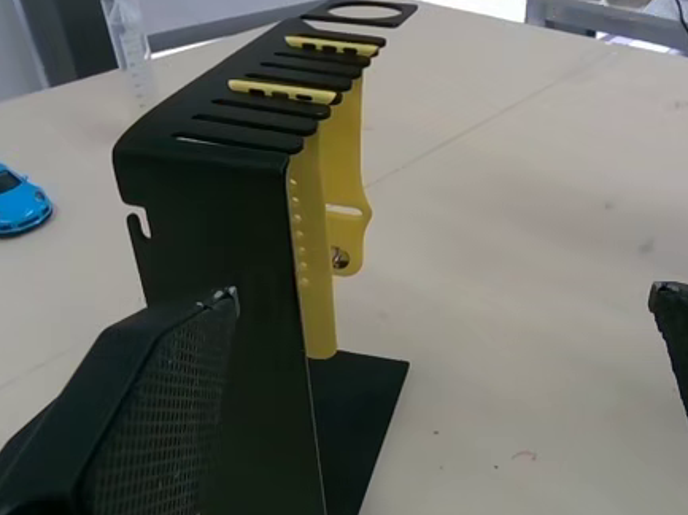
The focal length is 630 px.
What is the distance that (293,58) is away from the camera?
202 mm

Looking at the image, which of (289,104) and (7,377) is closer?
(289,104)

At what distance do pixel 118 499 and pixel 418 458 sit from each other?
23.3cm

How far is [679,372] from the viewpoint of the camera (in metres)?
0.092

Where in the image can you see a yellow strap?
[318,232]

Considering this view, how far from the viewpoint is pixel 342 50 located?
0.204 m

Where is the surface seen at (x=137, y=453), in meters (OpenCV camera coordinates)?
(-0.021, 0.021, 0.068)

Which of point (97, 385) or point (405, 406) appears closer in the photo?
point (97, 385)

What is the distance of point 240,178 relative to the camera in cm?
15.5

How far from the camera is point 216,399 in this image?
0.307 ft

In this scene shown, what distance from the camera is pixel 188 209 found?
0.538 ft

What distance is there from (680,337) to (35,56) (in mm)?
949

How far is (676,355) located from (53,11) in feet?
3.001

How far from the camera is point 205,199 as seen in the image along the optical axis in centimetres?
16.1

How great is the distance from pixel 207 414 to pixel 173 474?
1.3 cm

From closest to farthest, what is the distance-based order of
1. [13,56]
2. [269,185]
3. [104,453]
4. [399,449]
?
1. [104,453]
2. [269,185]
3. [399,449]
4. [13,56]

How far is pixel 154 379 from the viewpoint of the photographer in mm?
73

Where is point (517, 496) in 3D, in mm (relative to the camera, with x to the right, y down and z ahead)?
(73, 101, 260)
